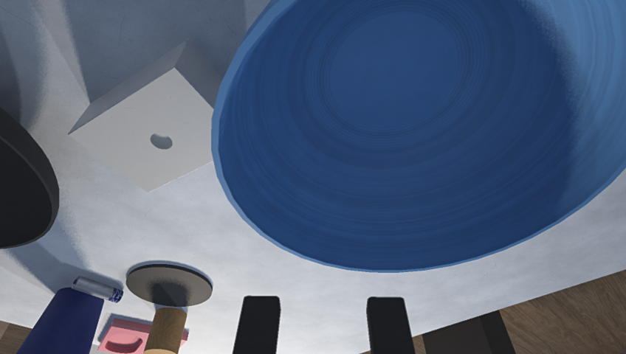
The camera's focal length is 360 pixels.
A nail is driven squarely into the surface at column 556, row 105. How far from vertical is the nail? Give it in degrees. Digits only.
63

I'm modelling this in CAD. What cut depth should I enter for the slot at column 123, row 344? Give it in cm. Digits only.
1.0

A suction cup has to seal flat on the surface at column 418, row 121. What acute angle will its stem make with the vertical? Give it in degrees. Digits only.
17

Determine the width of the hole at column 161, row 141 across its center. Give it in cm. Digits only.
1.3

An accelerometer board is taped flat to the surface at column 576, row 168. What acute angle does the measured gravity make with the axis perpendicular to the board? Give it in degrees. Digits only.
84

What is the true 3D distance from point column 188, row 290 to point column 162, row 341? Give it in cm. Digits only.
7.2

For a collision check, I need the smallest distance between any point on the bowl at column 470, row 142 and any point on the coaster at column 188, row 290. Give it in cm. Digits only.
21.0

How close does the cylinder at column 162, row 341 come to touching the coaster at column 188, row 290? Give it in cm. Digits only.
1.2

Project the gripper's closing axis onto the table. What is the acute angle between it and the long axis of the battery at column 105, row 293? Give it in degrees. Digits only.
49

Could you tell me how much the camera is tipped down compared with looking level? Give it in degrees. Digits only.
45

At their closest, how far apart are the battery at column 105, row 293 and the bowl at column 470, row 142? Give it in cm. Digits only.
29.4

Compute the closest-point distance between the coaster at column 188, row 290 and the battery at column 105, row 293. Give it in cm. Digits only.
0.9

